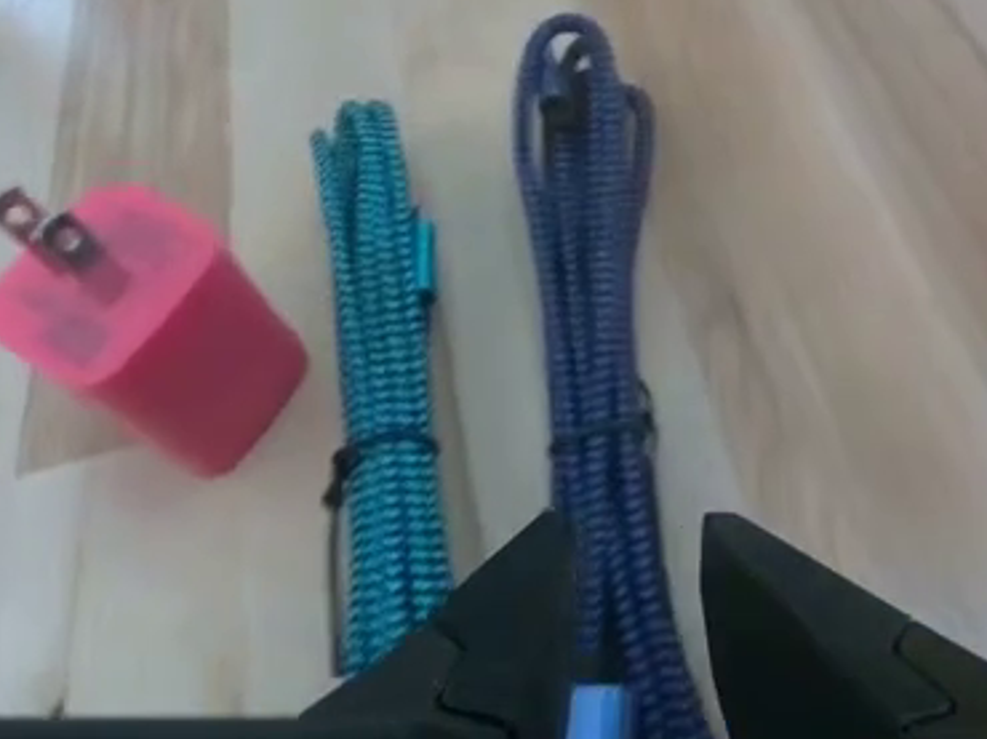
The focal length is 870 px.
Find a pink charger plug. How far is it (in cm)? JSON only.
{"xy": [145, 332], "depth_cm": 13.1}
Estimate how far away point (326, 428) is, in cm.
16.2
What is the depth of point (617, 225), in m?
0.16
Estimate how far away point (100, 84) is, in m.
0.22
